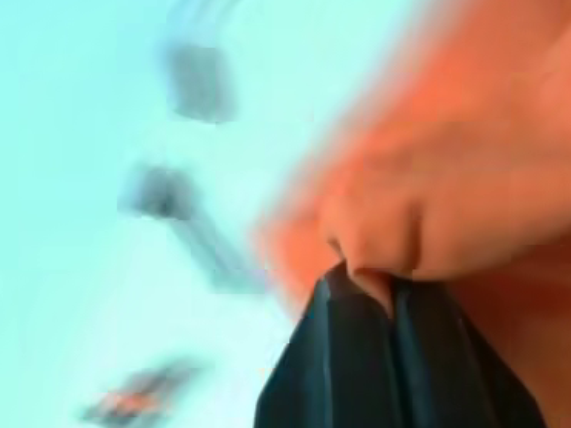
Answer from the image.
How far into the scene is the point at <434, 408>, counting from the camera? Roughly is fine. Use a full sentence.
The distance from the camera to the point at <434, 408> is 6 cm.
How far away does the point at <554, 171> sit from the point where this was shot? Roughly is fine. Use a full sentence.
The distance between the lens and the point at <554, 171> is 7 cm.
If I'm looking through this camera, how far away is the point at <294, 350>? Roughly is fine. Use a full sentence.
Measured from the camera, the point at <294, 350> is 7 cm away.
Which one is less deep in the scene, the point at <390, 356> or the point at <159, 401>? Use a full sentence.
Of the point at <390, 356> and the point at <159, 401>, the camera is closer to the point at <390, 356>.
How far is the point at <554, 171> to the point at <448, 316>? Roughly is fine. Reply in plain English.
Straight-line distance, the point at <554, 171> to the point at <448, 316>: 2 cm.
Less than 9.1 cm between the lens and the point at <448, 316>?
yes
